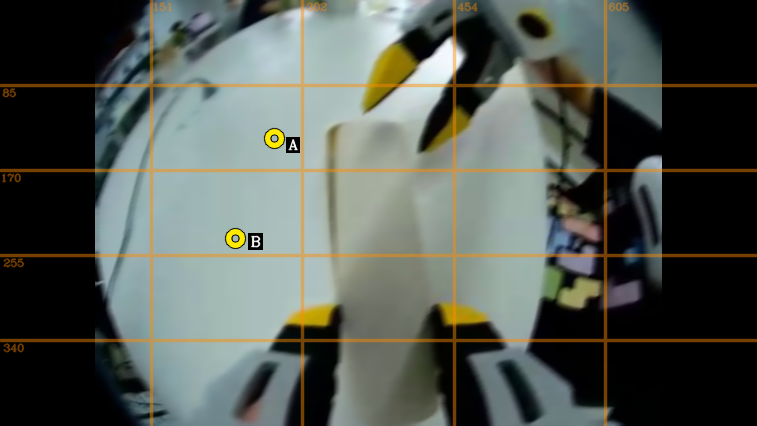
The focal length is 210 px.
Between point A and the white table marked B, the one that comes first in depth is the white table marked B.
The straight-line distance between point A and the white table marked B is 12.0 cm.
